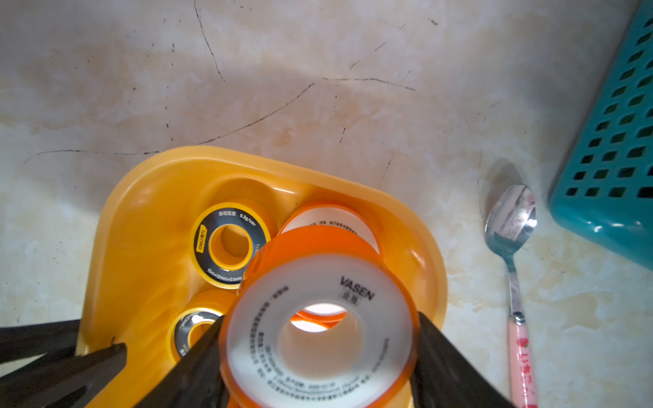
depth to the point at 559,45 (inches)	6.4
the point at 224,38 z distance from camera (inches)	6.4
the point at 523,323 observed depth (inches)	6.8
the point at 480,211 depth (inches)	6.8
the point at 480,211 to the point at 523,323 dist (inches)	3.4
